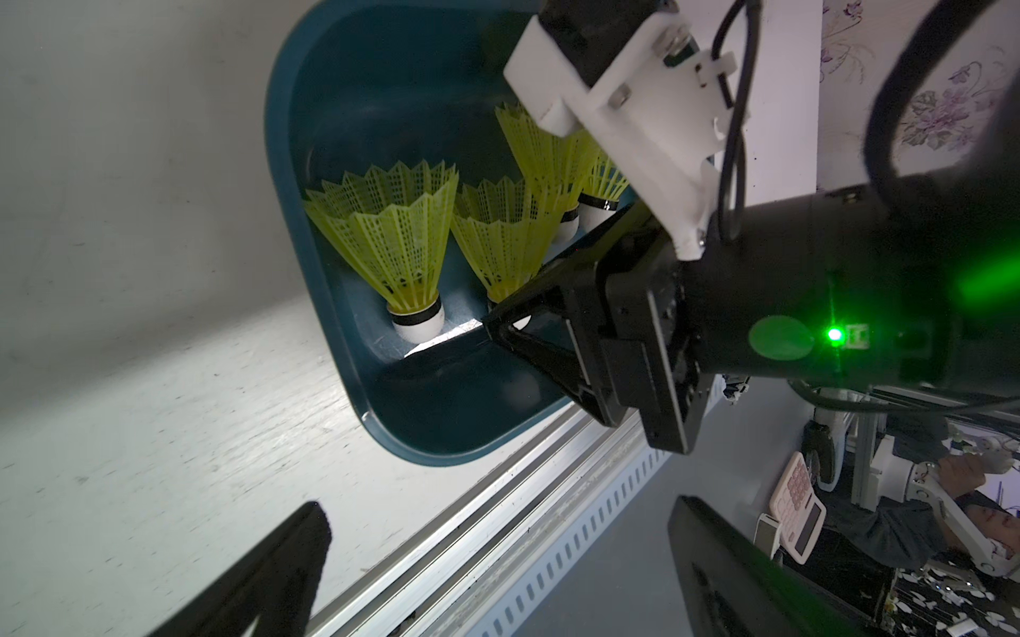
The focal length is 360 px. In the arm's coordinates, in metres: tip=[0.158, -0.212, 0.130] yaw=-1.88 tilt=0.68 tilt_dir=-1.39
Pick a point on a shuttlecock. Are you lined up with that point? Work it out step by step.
Shuttlecock: at (384, 215)
Spot straight below the gripper: (420, 428)
Error right in the picture ≈ -0.006 m
Error up in the picture ≈ 0.077 m
Picture right, in the arm's axes = (cos(yaw), sin(yaw)) = (cos(-1.88), sin(-1.88)) = (-0.304, -0.953)
Picture up, in the arm's axes = (-sin(yaw), cos(yaw)) = (0.953, -0.304)
Move = error right × picture right + error up × picture up = -0.006 × (-0.304, -0.953) + 0.077 × (0.953, -0.304) = (0.075, -0.018) m
Goal = tip + move = (0.158, -0.212) + (0.075, -0.018) = (0.233, -0.230) m
Distance to move = √(0.075² + (-0.018)²) = 0.077 m
Lined up (within 0.02 m)? 0.077 ≥ 0.02, so no
